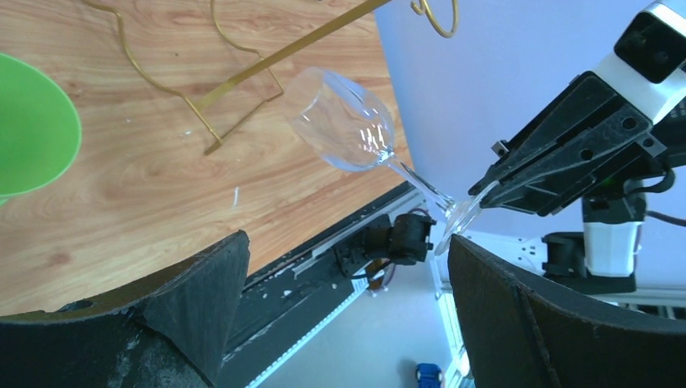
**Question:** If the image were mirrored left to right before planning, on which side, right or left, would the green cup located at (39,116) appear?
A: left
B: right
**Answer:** B

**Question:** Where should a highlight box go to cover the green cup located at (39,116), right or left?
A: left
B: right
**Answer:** A

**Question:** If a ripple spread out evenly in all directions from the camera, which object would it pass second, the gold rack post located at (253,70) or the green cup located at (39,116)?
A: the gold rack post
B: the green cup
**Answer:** A

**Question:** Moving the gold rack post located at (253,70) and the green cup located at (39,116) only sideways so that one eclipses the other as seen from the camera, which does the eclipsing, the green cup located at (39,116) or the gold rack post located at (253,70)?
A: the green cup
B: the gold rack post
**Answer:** A

